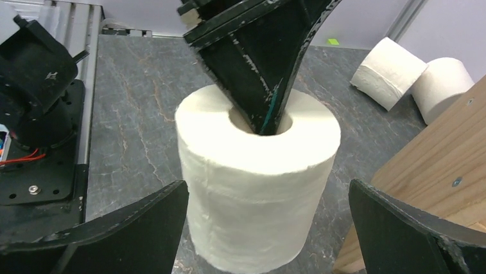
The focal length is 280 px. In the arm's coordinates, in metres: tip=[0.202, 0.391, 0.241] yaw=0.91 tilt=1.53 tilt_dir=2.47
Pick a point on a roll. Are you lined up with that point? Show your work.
Roll: pixel (257, 184)
Spot straight below the gripper: (268, 185)
Offset right in the image ≈ -0.008 m
Offset up in the image ≈ -0.005 m
Image right, in the arm's axes = (cos(yaw), sin(yaw)) = (cos(0.91), sin(0.91)) = (0.614, 0.790)
Image up, in the arm's axes = (-sin(yaw), cos(yaw)) = (-0.790, 0.614)
Move = offset right × image right + offset up × image up = -0.008 × (0.614, 0.790) + (-0.005) × (-0.790, 0.614) = (-0.001, -0.009) m
New position = tip + move = (0.202, 0.391) + (-0.001, -0.009) = (0.201, 0.382) m
Length of the move = √((-0.001)² + (-0.009)²) = 0.009 m
Lined up (within 0.02 m)? 0.009 < 0.02, so yes
